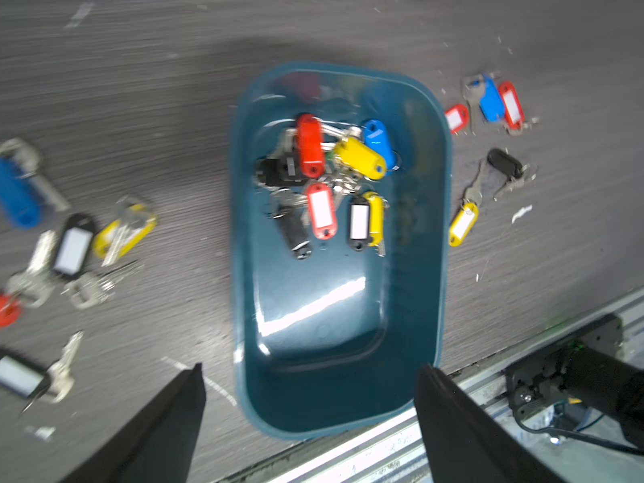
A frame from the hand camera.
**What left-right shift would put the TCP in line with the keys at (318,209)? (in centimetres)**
right 1.4 centimetres

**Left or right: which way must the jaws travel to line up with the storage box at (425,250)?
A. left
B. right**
B.

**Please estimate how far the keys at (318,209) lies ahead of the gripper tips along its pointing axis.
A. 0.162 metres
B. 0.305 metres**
A.

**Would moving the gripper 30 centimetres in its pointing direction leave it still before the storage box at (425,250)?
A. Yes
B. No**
B.

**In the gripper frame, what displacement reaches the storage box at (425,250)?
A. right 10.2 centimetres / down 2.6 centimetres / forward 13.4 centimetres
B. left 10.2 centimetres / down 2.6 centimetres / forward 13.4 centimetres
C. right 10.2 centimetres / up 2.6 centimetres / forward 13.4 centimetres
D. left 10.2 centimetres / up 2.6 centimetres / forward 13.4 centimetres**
A.

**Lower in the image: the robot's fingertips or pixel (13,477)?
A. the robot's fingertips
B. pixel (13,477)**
B.

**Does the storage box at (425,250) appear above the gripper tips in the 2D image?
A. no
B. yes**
B.

